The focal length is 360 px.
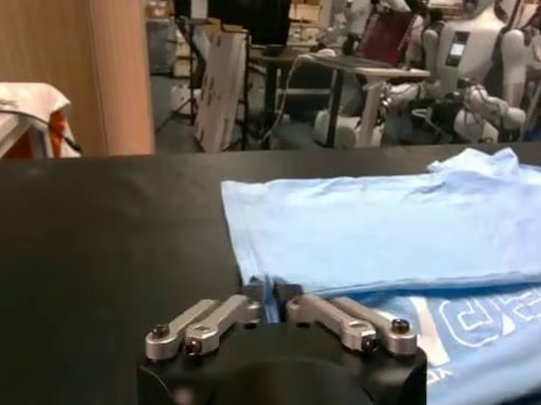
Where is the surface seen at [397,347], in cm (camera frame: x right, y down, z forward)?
(5.4, 6.2, 15.7)

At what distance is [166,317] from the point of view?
0.256m

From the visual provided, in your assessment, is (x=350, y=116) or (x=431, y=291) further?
(x=350, y=116)

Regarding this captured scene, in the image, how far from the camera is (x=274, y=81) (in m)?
2.221

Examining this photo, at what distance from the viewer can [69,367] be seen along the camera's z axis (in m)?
0.214

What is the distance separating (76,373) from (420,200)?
0.398 m

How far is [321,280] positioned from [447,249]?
0.142 meters

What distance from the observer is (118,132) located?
1.621 meters

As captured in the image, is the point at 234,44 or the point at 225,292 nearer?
the point at 225,292

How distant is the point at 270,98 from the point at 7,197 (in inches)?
79.55

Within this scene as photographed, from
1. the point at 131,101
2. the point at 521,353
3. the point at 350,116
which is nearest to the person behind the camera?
the point at 521,353

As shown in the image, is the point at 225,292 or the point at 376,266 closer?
the point at 225,292

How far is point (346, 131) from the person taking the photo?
9.726 feet

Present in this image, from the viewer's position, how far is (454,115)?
196.8 cm

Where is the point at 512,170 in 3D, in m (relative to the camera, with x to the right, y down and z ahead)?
(0.360, -0.048, 0.549)

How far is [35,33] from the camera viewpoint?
4.628 feet

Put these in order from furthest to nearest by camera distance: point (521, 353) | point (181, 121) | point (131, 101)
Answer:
point (181, 121) > point (131, 101) > point (521, 353)

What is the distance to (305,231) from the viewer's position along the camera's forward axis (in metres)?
0.363

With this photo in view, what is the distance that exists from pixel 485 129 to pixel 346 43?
3.851 ft

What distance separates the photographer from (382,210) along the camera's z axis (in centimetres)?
42.0

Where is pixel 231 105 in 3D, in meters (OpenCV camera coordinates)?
(-0.263, -0.662, 2.458)

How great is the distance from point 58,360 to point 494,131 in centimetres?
236.0

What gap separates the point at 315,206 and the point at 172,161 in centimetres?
22.0
